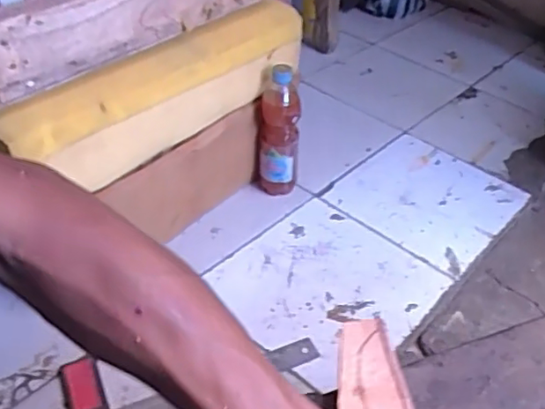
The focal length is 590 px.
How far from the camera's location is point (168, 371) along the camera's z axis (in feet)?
1.13

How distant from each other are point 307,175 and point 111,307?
31.35 inches

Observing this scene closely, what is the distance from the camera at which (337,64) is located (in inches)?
55.24

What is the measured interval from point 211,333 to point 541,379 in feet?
1.03

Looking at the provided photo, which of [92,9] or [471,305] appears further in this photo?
[471,305]

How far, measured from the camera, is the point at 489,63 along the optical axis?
4.790ft

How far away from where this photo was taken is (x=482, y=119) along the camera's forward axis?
1287mm

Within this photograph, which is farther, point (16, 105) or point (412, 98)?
point (412, 98)

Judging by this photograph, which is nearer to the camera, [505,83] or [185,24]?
[185,24]

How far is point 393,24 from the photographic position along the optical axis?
5.344ft

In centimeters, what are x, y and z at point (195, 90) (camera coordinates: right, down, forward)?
(-10.5, -15.8, 82.4)

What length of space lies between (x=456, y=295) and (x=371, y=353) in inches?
17.24

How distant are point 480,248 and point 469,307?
127 millimetres

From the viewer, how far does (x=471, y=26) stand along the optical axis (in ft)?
5.32

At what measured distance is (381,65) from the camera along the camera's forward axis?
4.634ft

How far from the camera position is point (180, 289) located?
357 millimetres

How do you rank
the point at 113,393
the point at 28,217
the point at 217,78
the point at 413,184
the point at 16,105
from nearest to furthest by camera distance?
the point at 28,217
the point at 16,105
the point at 113,393
the point at 217,78
the point at 413,184

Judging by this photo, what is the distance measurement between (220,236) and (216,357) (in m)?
0.62

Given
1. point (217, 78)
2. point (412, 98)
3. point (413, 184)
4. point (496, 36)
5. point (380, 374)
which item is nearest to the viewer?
point (380, 374)

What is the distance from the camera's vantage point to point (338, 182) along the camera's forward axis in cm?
106.3

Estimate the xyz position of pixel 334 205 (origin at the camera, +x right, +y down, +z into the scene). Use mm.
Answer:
(109, 2, 1022)

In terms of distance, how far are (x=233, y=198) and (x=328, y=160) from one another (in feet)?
0.70

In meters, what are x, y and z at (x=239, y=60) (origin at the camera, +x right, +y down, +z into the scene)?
(-0.048, -0.216, 0.886)
